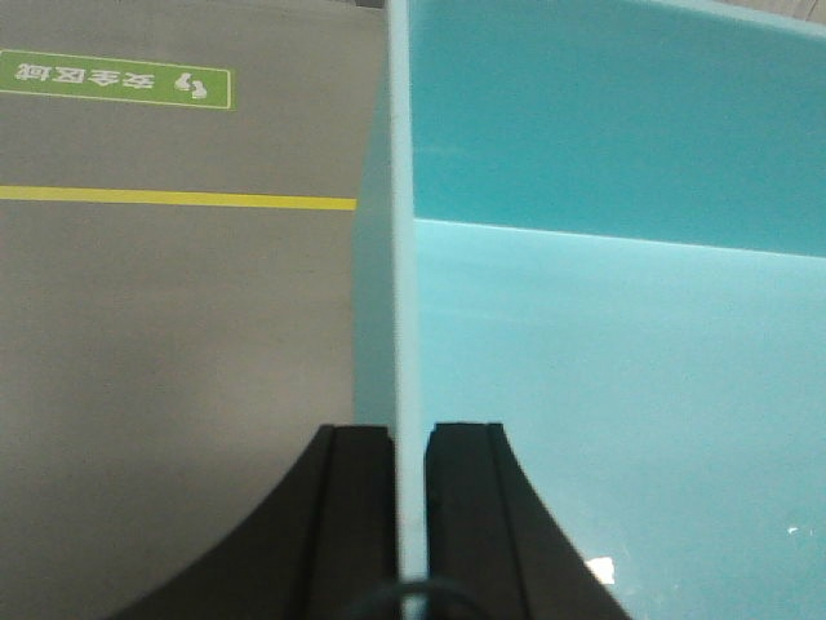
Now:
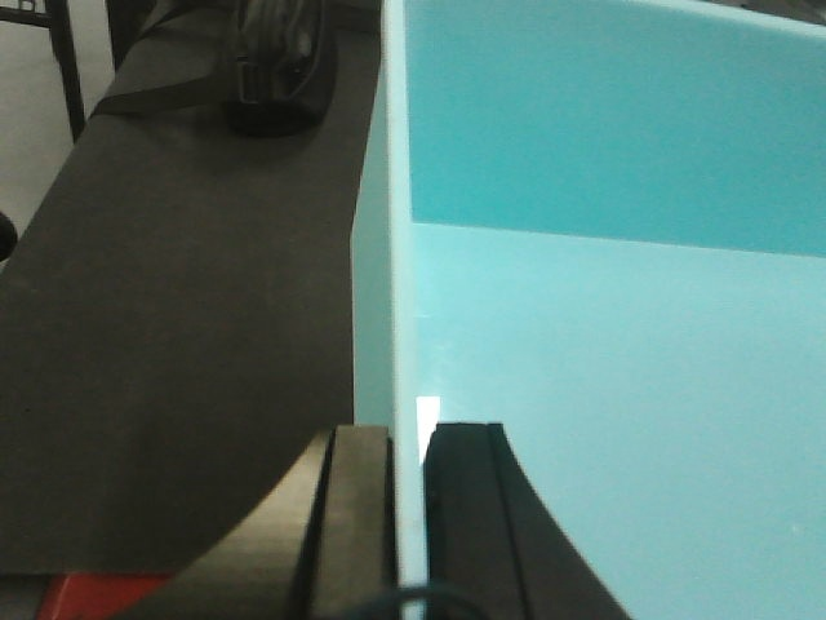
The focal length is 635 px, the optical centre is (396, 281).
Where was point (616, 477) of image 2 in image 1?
[602, 419]
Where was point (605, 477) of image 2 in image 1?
[593, 419]
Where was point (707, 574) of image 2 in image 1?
[687, 509]
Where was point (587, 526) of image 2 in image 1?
[574, 462]
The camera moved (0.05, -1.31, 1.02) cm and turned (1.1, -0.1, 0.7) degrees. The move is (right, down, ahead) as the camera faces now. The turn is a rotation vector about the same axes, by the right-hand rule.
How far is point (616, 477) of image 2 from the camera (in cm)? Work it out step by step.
In image 1: (602, 419)
Lens distortion: small
With the camera's turn undone = (602, 419) rotated by (-1.1, 0.1, -0.7) degrees = (606, 429)
Disparity in y = 429 - 477 = -48 px
Pixels from centre = 429 - 281 = 148 px
Depth = (focal length * move down - pixels from centre * move ahead) / disparity = (635 * (-1.31) - 148 * 1.02) / (-48) = (-831.85 - 150.96) / (-48) = -982.81 / (-48) = 20.5 cm
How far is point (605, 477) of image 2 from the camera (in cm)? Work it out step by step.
In image 1: (593, 419)
Lens distortion: small
With the camera's turn undone = (593, 419) rotated by (-1.1, 0.1, -0.7) degrees = (597, 429)
Disparity in y = 429 - 477 = -48 px
Pixels from centre = 429 - 281 = 148 px
Depth = (focal length * move down - pixels from centre * move ahead) / disparity = (635 * (-1.31) - 148 * 1.02) / (-48) = (-831.85 - 150.96) / (-48) = -982.81 / (-48) = 20.5 cm
